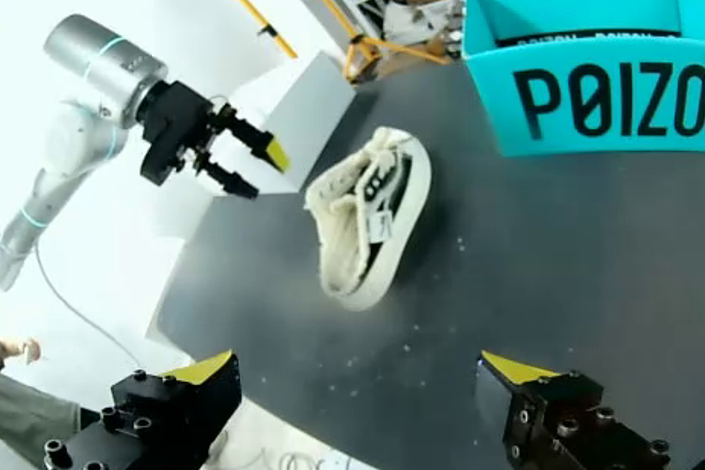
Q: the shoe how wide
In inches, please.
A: approximately 5.5in
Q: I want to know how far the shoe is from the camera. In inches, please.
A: approximately 14.1in
